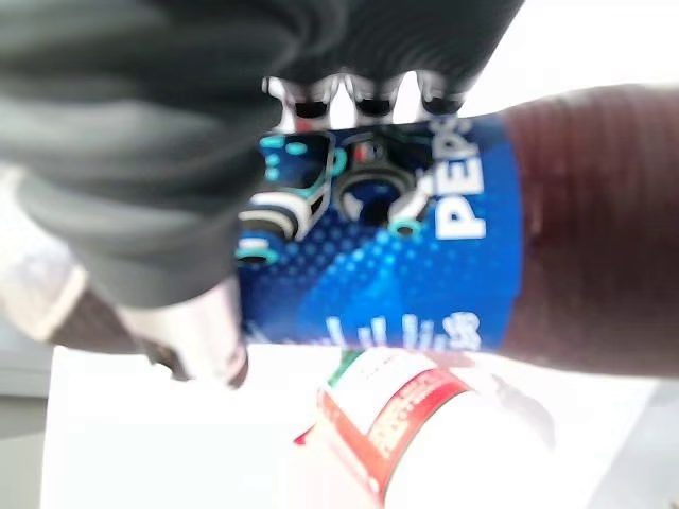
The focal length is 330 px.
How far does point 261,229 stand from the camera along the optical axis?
0.266 ft

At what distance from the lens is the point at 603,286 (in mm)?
72

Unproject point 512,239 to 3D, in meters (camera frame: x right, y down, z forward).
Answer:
(0.044, -0.007, 0.078)

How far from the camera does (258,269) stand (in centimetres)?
8.3

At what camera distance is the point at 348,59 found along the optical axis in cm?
8.3

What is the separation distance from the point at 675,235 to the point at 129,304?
10.7 cm

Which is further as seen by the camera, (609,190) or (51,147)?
(609,190)

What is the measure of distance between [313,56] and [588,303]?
79 mm

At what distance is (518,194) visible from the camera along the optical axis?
80mm

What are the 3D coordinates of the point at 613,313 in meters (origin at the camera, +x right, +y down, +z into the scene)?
(0.063, 0.009, 0.072)

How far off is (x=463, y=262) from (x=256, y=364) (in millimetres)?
157

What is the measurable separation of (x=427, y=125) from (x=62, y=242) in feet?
0.296

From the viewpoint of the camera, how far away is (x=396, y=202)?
8.7 centimetres

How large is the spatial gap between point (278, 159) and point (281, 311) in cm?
3.8

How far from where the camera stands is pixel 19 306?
83mm

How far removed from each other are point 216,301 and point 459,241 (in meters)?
0.057

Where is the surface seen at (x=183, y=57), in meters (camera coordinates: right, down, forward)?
(-0.018, -0.028, 0.044)

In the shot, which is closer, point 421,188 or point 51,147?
point 51,147

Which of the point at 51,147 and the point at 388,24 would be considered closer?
the point at 51,147

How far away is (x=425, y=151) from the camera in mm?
89

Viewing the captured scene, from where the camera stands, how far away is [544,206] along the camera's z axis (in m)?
0.077
